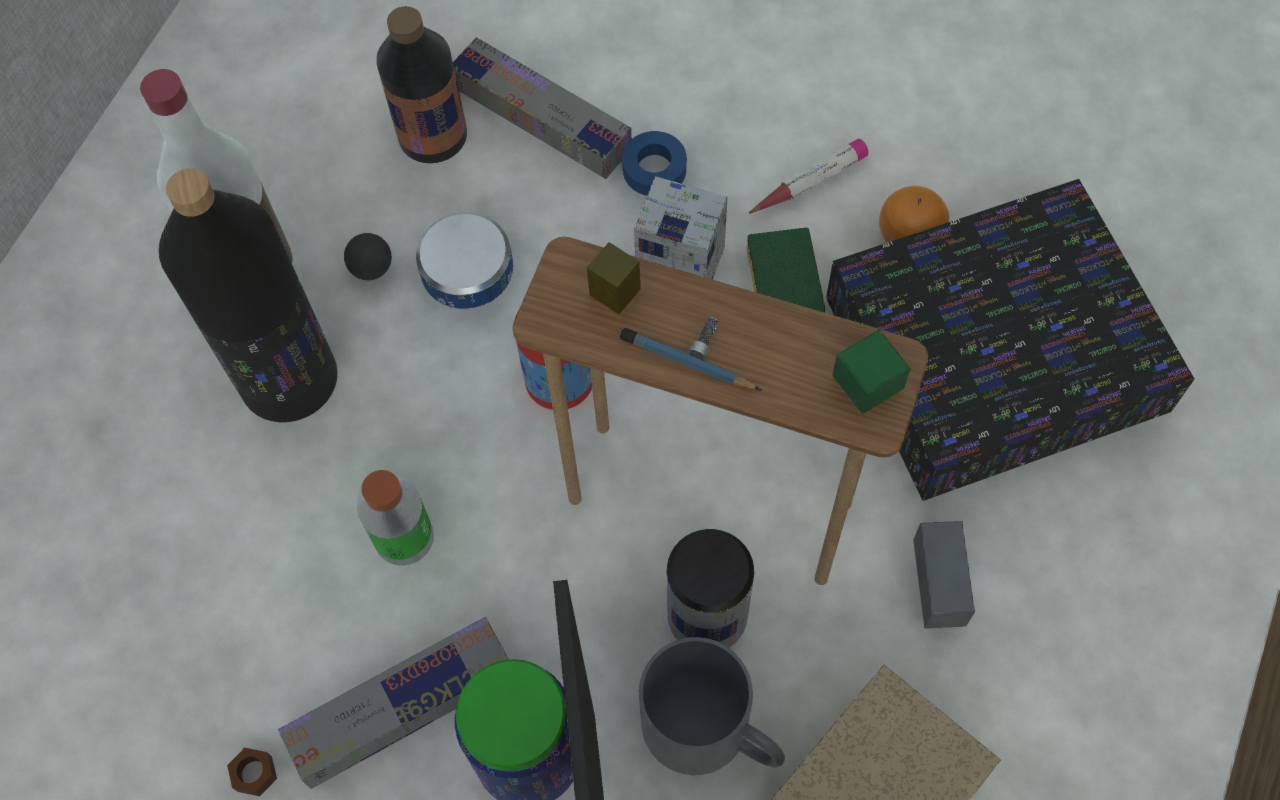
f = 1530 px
1. Is the cube at (871, 371) in front of the bottle at (421, 88), as seen from the camera?
yes
2. How far from the camera would you say the nut at (240, 765) is? [feet] No need to be exact.
4ft
3. Give me the range from the camera to the pencil at (685, 359). [feet] No need to be exact.
3ft
4. Estimate depth: the surface at (1101, 634). [feet] No need to be exact.
4ft
